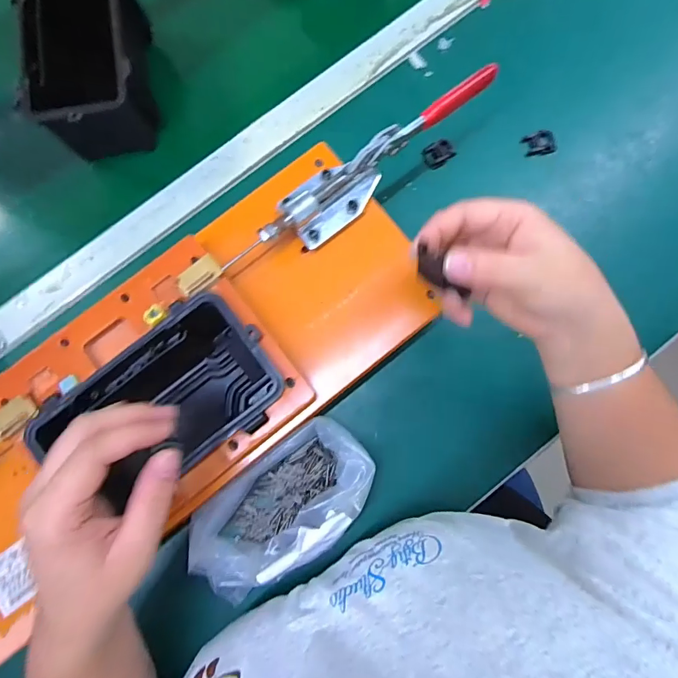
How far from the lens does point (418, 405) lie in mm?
422

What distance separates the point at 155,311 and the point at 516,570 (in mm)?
300

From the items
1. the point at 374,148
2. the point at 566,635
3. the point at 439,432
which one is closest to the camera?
the point at 566,635

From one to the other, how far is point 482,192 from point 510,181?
31 millimetres

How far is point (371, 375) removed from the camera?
0.421 meters

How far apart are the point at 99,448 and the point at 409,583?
207 mm

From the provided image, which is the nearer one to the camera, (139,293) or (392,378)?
(139,293)

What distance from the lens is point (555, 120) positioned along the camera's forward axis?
459mm

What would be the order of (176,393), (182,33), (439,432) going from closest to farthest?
(176,393) → (439,432) → (182,33)

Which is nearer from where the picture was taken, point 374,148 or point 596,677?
point 596,677

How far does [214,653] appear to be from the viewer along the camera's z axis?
0.990 ft

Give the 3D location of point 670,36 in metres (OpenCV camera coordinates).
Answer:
(0.364, -0.332, 0.473)

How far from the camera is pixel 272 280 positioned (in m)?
0.385

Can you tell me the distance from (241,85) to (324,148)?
295 mm

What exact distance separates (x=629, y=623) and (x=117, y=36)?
0.593m

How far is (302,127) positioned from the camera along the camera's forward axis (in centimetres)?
46.5

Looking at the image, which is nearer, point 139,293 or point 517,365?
point 139,293

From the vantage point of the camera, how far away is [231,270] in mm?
348

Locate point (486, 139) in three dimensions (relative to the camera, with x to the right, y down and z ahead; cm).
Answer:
(15.3, -20.7, 44.8)

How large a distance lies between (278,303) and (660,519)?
1.050 ft

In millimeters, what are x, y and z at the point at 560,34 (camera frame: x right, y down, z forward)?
(247, -340, 481)

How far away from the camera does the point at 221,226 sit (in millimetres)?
365

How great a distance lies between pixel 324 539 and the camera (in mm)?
355
